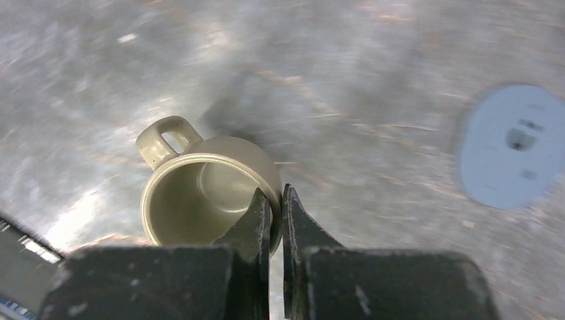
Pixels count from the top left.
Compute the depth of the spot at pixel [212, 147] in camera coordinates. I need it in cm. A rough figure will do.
13 cm.
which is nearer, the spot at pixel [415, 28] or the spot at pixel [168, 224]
The spot at pixel [168, 224].
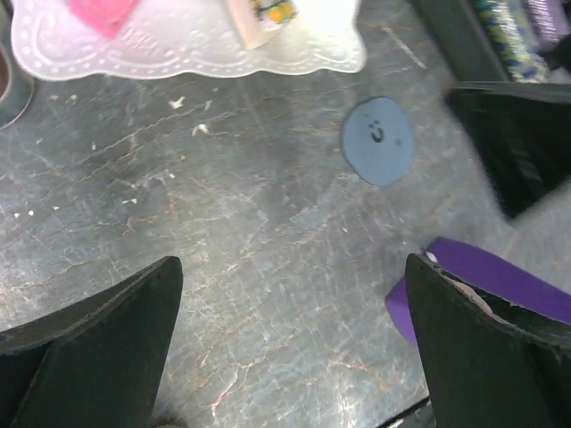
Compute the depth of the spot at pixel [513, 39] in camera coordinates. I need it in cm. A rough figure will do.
36 cm.
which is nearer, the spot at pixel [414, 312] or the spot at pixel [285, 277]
The spot at pixel [414, 312].
